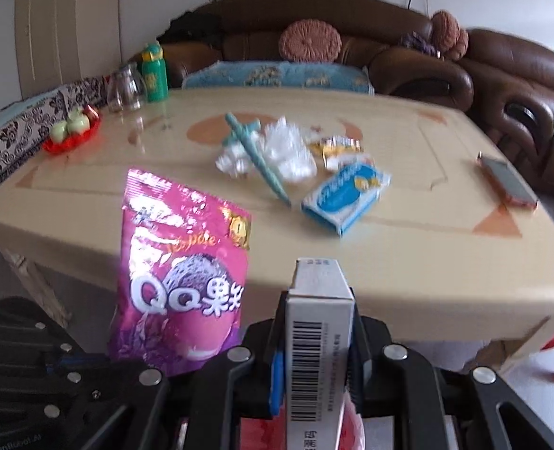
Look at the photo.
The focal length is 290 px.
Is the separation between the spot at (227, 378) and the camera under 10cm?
Yep.
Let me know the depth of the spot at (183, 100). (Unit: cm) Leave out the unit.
82.4
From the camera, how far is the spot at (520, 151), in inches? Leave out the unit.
43.2
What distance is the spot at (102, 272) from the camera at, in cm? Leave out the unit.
34.9
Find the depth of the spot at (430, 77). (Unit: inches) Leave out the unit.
41.1
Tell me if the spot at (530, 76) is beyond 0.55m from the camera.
Yep.
